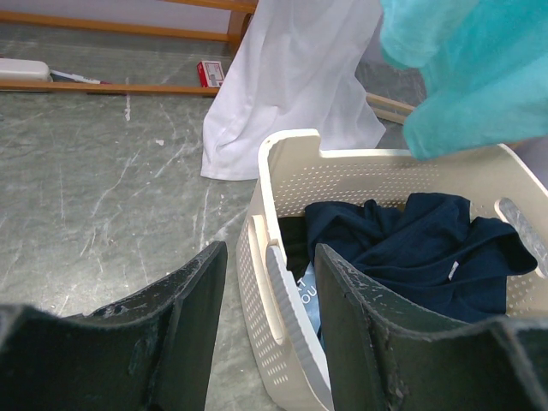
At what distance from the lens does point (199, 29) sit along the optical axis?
680 mm

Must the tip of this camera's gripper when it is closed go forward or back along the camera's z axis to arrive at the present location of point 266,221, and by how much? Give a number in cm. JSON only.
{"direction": "forward", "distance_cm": 12.5}

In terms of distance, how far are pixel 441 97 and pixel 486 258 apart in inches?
7.75

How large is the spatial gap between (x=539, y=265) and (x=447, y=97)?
0.839 feet

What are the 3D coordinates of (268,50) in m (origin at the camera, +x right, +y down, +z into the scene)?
(-0.007, -0.221, 0.469)

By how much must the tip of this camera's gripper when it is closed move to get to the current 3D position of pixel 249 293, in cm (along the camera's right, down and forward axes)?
(-2.7, 7.3, 21.1)

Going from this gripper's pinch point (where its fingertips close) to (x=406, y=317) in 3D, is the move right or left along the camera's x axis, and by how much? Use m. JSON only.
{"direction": "right", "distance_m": 0.027}

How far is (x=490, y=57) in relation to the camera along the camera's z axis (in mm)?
293

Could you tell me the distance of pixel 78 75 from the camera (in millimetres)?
540

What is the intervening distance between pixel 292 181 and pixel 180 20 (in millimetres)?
472

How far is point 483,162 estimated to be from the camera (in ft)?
1.510

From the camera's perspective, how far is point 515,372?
3.2cm

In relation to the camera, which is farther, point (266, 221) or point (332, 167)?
point (332, 167)

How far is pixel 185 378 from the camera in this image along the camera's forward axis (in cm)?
8.6

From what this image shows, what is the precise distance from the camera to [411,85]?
2.817 ft

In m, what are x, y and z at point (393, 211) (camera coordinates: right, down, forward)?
(0.157, 0.005, 0.436)

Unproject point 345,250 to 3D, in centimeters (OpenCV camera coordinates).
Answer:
(8.9, 5.3, 41.5)

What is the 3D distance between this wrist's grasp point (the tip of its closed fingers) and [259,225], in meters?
0.153

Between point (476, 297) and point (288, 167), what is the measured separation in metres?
0.269

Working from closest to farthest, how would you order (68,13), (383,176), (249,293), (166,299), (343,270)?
(166,299), (343,270), (249,293), (383,176), (68,13)

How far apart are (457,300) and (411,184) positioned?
181 mm

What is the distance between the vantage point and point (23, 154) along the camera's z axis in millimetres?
451

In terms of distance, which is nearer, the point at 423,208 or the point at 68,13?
the point at 423,208

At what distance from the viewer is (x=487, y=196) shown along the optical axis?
468mm

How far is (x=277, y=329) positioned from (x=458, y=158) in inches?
14.00

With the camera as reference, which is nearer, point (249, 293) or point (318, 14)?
point (249, 293)

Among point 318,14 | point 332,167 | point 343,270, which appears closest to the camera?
point 343,270
